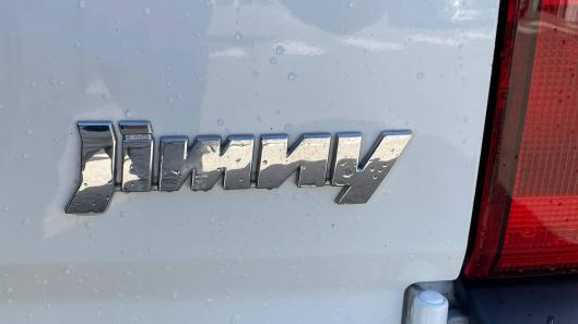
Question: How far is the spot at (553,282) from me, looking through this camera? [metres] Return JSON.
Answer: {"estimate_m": 0.685}

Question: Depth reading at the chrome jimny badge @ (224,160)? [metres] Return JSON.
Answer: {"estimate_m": 0.613}

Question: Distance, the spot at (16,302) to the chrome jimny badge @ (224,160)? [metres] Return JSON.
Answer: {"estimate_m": 0.117}

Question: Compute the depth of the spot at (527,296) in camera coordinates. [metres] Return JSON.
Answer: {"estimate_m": 0.675}

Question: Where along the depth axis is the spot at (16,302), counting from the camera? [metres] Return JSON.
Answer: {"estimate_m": 0.637}

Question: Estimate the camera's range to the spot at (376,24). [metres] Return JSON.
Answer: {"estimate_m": 0.602}

